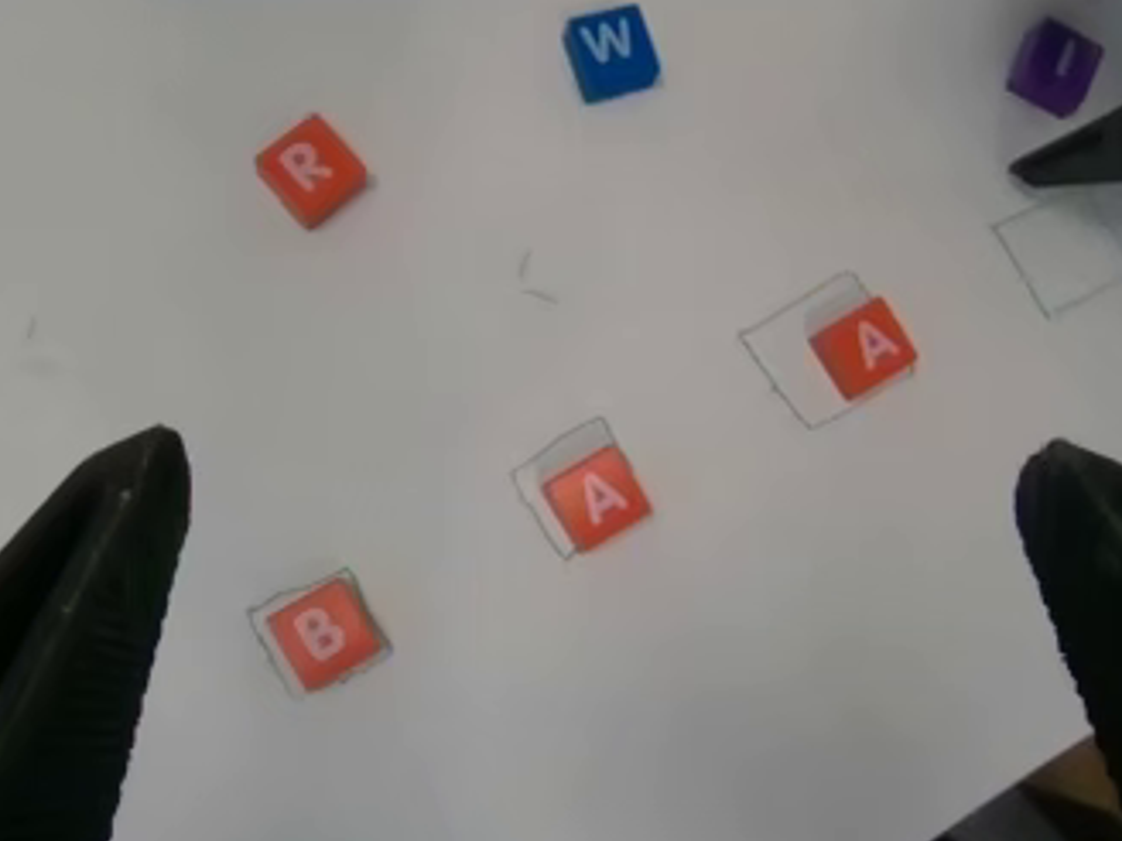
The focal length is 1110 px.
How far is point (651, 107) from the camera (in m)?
0.45
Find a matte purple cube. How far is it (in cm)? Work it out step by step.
Pixel: (1058, 56)
Edges: (1036, 105), (1073, 31)
Apparent size = √((1073 - 1036)² + (105 - 31)²) = 83 px
Physical size ≈ 3.3 cm
Depth = focal length · physical size / apparent size = 1110 · 3.3 / 83 = 44.1 cm
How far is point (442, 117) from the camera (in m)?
0.43
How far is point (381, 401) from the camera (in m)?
0.42
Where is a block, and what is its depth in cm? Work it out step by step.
Pixel: (312, 172)
Edges: (285, 138), (342, 206)
Apparent size = √((342 - 285)² + (206 - 138)²) = 89 px
Physical size ≈ 3.2 cm
Depth = focal length · physical size / apparent size = 1110 · 3.2 / 89 = 39.9 cm
